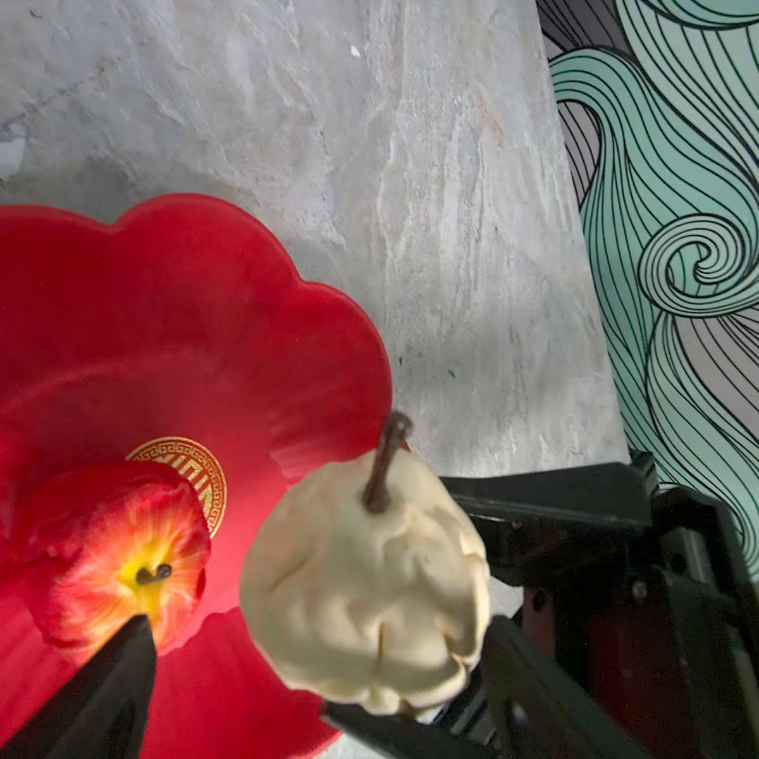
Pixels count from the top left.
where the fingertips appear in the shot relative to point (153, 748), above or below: Above
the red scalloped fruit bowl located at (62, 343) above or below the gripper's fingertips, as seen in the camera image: Above
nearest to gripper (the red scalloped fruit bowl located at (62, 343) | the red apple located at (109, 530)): The red apple
